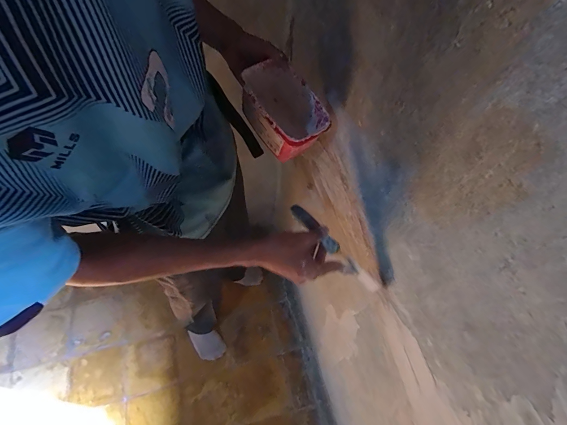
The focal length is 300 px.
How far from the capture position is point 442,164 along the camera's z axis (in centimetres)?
30.2

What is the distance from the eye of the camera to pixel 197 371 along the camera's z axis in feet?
3.857

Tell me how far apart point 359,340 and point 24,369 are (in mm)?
1279

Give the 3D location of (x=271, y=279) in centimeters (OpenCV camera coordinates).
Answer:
(-5.5, 30.1, 134.0)

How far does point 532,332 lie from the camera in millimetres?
243

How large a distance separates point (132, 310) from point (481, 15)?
142.1 centimetres

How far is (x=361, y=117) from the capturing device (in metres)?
0.441

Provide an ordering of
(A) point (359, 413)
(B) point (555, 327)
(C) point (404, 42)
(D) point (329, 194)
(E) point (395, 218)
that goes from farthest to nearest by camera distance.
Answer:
(A) point (359, 413) > (D) point (329, 194) > (E) point (395, 218) > (C) point (404, 42) > (B) point (555, 327)

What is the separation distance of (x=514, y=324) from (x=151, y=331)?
1.288 meters

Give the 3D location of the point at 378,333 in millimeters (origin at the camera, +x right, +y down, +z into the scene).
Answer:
(174, 221, 550)

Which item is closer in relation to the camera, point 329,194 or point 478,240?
point 478,240

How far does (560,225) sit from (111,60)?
352mm

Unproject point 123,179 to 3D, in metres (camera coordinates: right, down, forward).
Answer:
(-0.178, -0.037, 0.333)

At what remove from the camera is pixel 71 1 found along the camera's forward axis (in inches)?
7.63

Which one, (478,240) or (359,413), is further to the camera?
(359,413)

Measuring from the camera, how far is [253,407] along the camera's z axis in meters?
1.126

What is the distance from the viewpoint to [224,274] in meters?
1.336

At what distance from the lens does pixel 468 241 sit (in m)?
0.291

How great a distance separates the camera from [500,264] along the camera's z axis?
26.1cm

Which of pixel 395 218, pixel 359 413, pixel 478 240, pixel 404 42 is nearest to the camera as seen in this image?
pixel 478 240

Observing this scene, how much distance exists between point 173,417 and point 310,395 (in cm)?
51.2

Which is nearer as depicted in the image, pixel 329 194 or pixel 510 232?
pixel 510 232

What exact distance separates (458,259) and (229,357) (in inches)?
43.98
